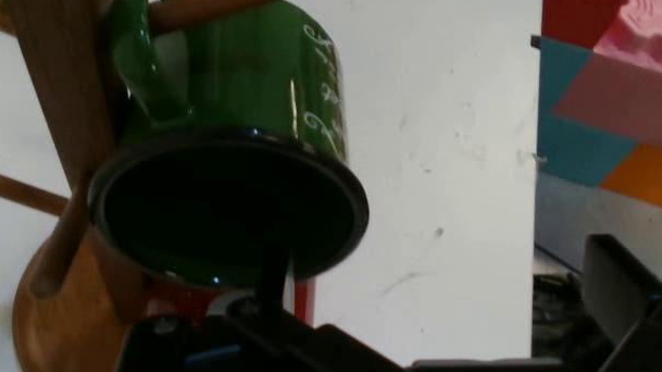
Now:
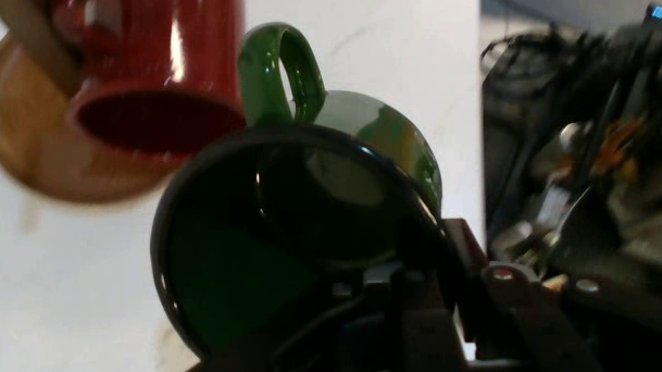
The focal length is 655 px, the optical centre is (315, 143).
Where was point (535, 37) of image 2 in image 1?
[552, 280]
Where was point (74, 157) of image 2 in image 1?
[103, 370]
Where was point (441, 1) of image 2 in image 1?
[496, 258]
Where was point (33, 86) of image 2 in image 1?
[78, 285]
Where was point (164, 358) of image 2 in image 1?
out of view
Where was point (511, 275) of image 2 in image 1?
on the gripper
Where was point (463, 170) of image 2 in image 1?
out of view
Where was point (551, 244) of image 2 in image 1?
out of view
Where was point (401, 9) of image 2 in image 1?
[456, 259]
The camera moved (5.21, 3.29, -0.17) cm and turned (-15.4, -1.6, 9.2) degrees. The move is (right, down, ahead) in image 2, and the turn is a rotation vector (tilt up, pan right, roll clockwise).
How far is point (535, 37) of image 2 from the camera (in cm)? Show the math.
In image 1: (552, 280)
Lens distortion: small
Without the rotation = (552, 280) rotated by (15.4, 1.6, -9.2) degrees = (575, 62)
Disparity in x = 575 - 535 = 40 px
Pixels from centre = 575 - 315 = 260 px
Depth = (focal length · move right - pixels from centre · move ahead) / disparity = (655 · 5.21 - 260 · (-0.17)) / 40 = (3412.55 - (-44.2)) / 40 = 3456.75 / 40 = 86.4 cm
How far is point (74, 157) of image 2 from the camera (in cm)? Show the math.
In image 1: (103, 370)
Lens distortion: small
Without the rotation = (103, 370) rotated by (15.4, 1.6, -9.2) degrees = (158, 212)
Disparity in x = 158 - 74 = 84 px
Pixels from centre = 158 - 315 = -157 px
Depth = (focal length · move right - pixels from centre · move ahead) / disparity = (655 · 5.21 - (-157) · (-0.17)) / 84 = (3412.55 - 26.69) / 84 = 3385.86 / 84 = 40.3 cm
